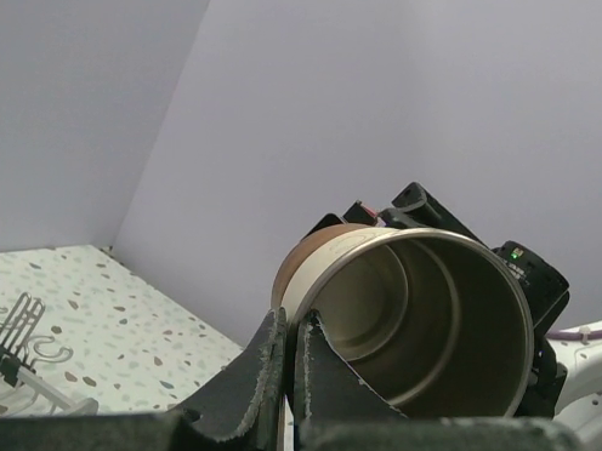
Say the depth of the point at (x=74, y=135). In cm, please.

around 81.3 cm

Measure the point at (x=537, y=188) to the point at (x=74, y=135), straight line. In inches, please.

around 29.7 in

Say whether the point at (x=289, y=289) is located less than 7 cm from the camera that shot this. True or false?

false

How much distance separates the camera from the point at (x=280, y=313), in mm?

around 138 mm

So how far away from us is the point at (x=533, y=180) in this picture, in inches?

around 28.0 in

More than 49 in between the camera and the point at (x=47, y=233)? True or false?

false

